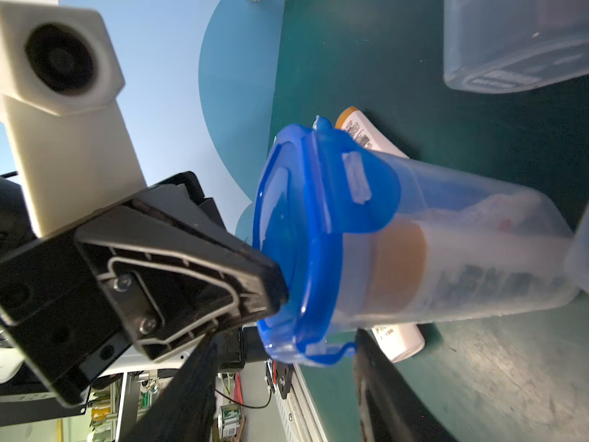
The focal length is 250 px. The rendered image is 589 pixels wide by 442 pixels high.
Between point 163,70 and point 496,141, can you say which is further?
point 163,70

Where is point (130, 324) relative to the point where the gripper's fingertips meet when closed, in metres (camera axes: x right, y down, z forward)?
(-0.070, -0.001, 0.014)

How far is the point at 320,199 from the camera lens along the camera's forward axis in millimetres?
83

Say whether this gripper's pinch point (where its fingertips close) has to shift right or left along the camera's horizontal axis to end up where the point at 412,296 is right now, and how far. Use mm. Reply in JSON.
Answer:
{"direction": "right", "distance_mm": 49}

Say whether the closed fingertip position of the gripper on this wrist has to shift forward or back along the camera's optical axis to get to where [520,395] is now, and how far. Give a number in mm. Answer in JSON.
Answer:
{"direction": "forward", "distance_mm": 56}

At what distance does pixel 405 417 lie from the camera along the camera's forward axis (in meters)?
0.063

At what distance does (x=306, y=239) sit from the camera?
85 mm

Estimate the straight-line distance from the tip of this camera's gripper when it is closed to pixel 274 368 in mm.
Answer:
473

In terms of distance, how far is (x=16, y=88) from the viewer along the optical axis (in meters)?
0.079

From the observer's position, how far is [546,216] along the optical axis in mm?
129

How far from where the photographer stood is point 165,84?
590 mm

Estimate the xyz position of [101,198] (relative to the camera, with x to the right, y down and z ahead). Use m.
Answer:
(-0.097, -0.011, 0.117)

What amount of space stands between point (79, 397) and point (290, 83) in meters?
0.559

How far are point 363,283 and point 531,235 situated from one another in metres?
0.089

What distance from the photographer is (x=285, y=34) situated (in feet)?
1.912

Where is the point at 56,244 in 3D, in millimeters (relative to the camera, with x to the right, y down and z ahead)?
(-97, 9, 96)

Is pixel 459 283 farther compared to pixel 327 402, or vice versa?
pixel 327 402

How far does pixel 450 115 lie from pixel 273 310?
194mm

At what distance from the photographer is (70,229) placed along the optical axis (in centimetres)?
10.0

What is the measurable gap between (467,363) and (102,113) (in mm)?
257

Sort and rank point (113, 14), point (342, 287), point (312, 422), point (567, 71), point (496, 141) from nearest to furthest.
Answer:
point (342, 287) < point (567, 71) < point (496, 141) < point (312, 422) < point (113, 14)

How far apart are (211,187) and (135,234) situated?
2.101 ft

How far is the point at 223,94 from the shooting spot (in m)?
0.639

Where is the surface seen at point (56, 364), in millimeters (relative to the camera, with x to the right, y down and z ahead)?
(-100, 56, 101)

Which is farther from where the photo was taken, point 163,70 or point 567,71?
point 163,70

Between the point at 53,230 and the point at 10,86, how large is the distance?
0.179 feet

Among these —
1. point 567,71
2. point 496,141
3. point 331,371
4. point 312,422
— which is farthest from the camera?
point 312,422
